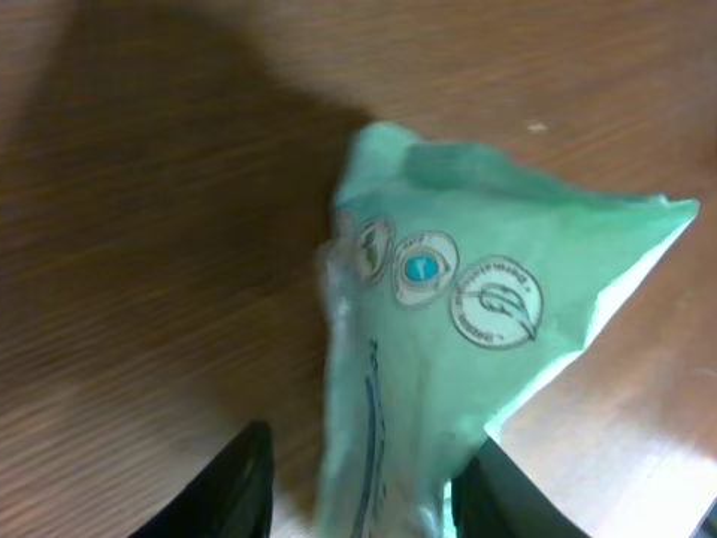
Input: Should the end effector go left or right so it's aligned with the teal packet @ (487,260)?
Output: Right for the teal packet @ (487,260).
